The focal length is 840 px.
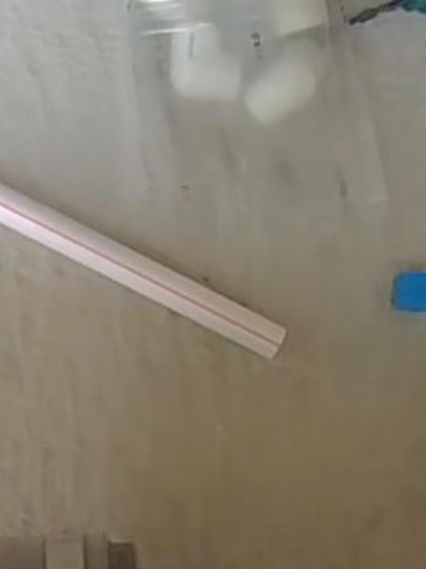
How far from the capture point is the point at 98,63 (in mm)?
502

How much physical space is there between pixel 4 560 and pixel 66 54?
0.29 metres

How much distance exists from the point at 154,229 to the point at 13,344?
107 millimetres

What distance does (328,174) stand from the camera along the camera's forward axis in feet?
1.63

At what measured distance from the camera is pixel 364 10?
52.2 centimetres

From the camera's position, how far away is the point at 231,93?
492mm

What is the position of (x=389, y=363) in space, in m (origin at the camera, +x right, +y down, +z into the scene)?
(0.103, 0.046, 0.500)

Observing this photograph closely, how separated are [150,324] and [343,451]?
0.437 ft

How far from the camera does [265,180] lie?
499 mm

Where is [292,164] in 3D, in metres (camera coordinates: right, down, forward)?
(0.047, -0.071, 0.496)

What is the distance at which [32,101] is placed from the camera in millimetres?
497

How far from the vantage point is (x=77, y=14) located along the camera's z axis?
1.666ft

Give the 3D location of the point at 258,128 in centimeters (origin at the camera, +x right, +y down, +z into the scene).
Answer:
(2.7, -9.3, 49.4)

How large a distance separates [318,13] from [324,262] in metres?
0.15

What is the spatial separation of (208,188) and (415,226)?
0.13 metres

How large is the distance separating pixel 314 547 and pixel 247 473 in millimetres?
56

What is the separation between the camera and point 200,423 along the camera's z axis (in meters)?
0.48

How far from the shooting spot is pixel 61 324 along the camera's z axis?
483 millimetres
